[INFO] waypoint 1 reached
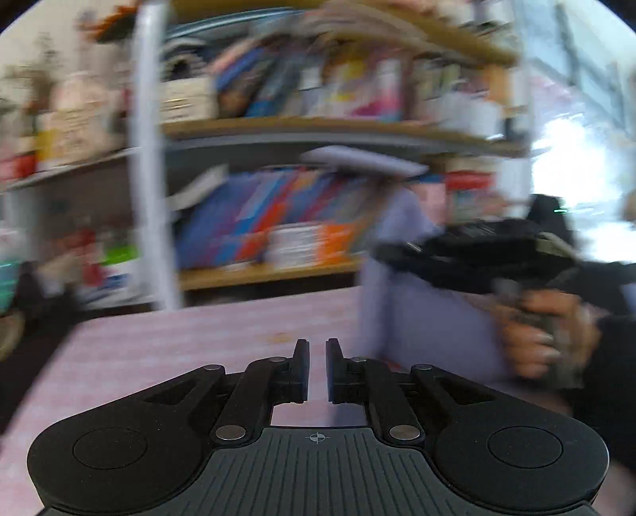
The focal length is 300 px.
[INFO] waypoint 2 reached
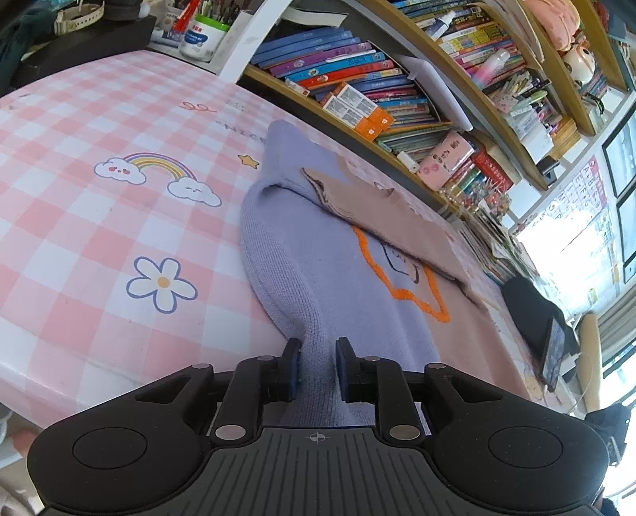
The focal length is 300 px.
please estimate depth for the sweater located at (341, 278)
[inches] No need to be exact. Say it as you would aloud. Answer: ten inches
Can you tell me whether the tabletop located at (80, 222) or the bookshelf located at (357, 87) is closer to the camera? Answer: the tabletop
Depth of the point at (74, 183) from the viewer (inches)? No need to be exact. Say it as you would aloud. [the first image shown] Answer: twenty-three inches
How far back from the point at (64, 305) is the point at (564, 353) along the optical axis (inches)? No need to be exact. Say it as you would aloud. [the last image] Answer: sixteen inches
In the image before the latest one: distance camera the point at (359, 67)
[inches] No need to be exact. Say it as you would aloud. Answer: twenty-two inches
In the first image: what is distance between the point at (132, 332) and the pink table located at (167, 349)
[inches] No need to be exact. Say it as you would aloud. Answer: three inches
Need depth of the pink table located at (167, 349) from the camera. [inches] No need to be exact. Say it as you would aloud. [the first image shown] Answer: thirteen inches
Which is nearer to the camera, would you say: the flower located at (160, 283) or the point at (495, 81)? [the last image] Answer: the flower located at (160, 283)
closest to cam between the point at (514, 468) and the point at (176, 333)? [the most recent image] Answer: the point at (514, 468)
